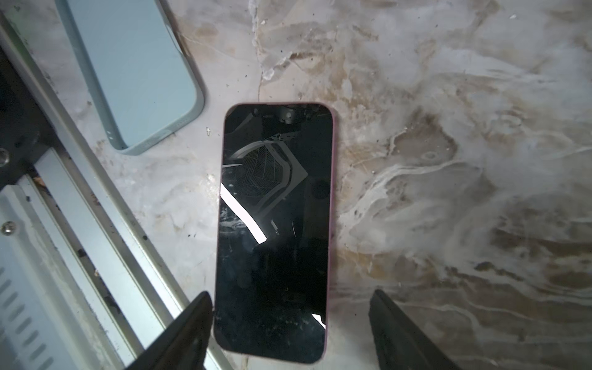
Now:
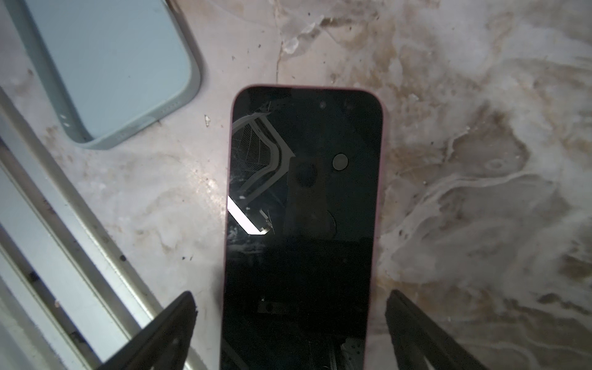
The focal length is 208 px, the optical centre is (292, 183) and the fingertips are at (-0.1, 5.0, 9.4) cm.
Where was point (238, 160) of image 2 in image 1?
[229, 158]
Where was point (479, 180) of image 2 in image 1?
[417, 169]
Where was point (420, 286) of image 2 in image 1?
[373, 256]
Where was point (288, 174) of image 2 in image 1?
[266, 167]
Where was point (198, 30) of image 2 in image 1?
[203, 67]
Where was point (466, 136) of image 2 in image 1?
[404, 134]
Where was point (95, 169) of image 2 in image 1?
[128, 169]
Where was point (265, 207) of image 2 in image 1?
[247, 191]
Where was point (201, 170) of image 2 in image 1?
[203, 168]
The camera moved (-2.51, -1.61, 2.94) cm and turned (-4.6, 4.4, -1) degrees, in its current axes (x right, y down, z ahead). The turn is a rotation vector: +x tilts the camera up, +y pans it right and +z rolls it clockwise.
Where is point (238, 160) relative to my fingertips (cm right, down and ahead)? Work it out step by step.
In image 1: (229, 158)
Lens distortion: small
Corrected for the turn = (229, 158) rotated by (4.6, -4.4, 1) degrees = (211, 139)
Parallax in x = 211 − 238 = -27 px
Pixels from centre = 211 − 292 = -81 px
Depth = (focal length × move right − pixels from centre × move ahead) / parallax = (208 × (-2.51) − (-81) × 2.94) / (-27) = (-522.08 − (-238.14)) / (-27) = -283.94 / (-27) = 10.5 cm
Right of the camera = (x − centre x) × depth / focal length = (238 − 292) × 10.5 / 208 = -2.7 cm
Down from the camera = (y − centre y) × depth / focal length = (160 − 183) × 10.5 / 208 = -1.2 cm
From the fingertips = (right, down, depth) − fingertips = (-2.7, -1.2, 10.5) − (-0.1, 5.0, 9.4) = (-2.6, -6.2, 1.1) cm
Between the fingers? no
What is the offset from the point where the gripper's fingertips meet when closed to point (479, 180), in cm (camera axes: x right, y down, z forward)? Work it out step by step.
In image 1: (417, 169)
Lens distortion: small
Corrected for the turn = (417, 169) rotated by (4.6, -4.4, 1) degrees = (397, 155)
Parallax in x = 397 − 479 = -82 px
Pixels from centre = 397 − 292 = 105 px
Depth = (focal length × move right − pixels from centre × move ahead) / parallax = (208 × (-2.51) − 105 × 2.94) / (-82) = (-522.08 − 308.7) / (-82) = -830.78 / (-82) = 10.1 cm
Right of the camera = (x − centre x) × depth / focal length = (479 − 292) × 10.1 / 208 = 9.1 cm
Down from the camera = (y − centre y) × depth / focal length = (180 − 183) × 10.1 / 208 = -0.1 cm
From the fingertips = (right, down, depth) − fingertips = (9.1, -0.1, 10.1) − (-0.1, 5.0, 9.4) = (9.2, -5.1, 0.7) cm
Between the fingers? no
